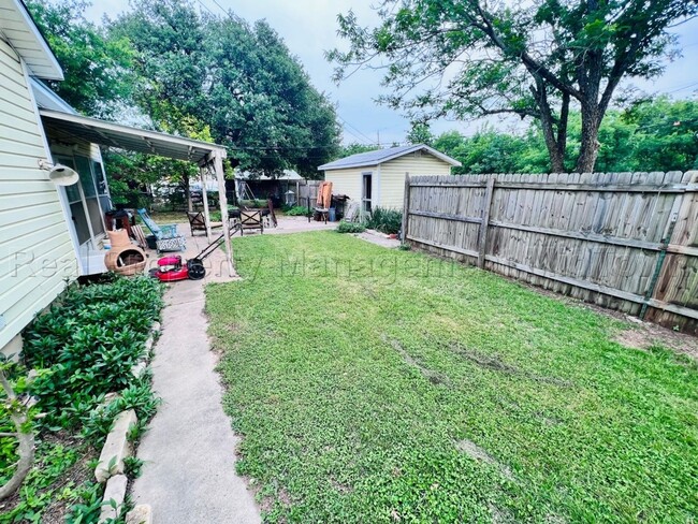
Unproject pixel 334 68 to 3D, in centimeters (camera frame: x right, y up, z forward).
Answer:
(-46, 615, 895)

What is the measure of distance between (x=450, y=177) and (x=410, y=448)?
231 inches

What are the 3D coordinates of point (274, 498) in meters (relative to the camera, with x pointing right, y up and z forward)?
(-0.43, -1.35, 1.61)

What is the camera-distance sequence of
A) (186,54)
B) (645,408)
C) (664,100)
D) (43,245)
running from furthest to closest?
(186,54) → (664,100) → (43,245) → (645,408)

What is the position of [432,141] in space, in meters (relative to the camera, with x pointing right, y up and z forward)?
(6.89, 10.00, 23.34)

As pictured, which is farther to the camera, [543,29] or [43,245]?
[543,29]

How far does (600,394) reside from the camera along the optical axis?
238 centimetres

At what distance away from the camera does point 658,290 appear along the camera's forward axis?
346 centimetres

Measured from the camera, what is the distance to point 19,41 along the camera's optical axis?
317 centimetres

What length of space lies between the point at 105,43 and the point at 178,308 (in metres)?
10.9

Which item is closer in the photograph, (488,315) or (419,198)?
(488,315)

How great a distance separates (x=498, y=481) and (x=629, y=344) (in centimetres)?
270

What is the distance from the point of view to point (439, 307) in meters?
4.10

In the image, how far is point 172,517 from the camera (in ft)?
4.95

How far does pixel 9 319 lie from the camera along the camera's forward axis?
8.20 ft

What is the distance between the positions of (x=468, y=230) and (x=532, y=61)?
4.80 m

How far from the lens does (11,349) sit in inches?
99.1

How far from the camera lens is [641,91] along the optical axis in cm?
860

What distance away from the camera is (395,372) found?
2686 mm

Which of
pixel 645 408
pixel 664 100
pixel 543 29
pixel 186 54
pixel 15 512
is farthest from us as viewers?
pixel 186 54

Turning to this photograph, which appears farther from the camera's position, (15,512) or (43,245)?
(43,245)

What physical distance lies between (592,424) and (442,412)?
1.07m

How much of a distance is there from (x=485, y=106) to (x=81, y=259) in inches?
438
